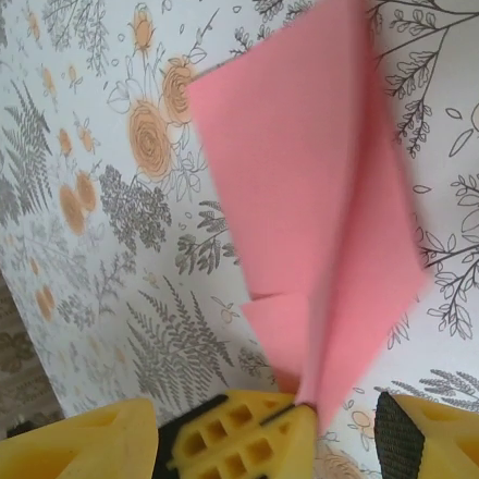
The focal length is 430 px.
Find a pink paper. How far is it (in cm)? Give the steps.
Position in the image: (293, 123)
Edges: (272, 35), (355, 381)
Apparent size = sqrt((355 - 272)^2 + (381 - 35)^2) = 356 px
Actual size: about 14.0 cm
Distance = focal length * actual size / apparent size = 430 * 14.0 / 356 = 16.9 cm
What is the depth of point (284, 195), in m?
0.173
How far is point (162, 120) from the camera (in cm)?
21.7
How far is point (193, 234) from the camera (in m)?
0.230
